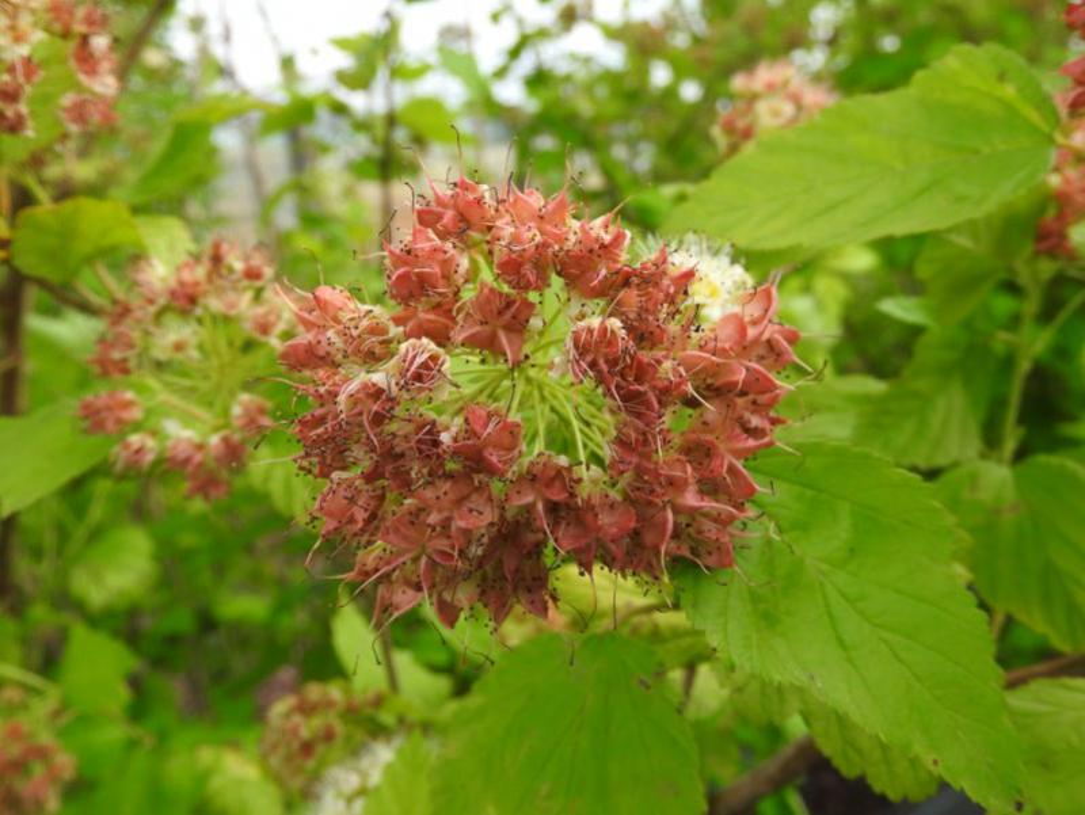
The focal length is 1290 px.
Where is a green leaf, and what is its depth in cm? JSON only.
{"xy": [889, 159], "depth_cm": 14.5}
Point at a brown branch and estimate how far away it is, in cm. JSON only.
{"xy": [765, 779], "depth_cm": 15.6}
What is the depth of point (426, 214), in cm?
12.4
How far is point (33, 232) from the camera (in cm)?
16.9
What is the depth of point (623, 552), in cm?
11.8
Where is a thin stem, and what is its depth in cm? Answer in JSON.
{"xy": [1020, 372], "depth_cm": 16.8}
